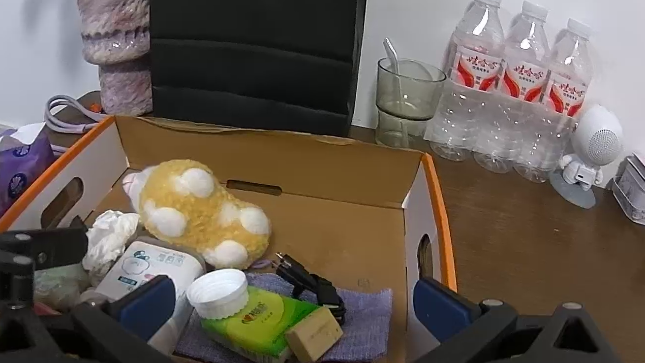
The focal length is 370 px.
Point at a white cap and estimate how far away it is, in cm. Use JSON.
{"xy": [219, 292], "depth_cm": 22.6}
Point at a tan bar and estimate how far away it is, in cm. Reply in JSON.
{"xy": [314, 335], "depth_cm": 19.3}
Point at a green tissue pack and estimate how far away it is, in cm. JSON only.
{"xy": [260, 323], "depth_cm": 21.2}
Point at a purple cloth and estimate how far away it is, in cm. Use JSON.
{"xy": [362, 311], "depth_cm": 25.2}
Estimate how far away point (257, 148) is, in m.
0.347
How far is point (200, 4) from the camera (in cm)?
36.7
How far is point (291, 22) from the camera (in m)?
0.353
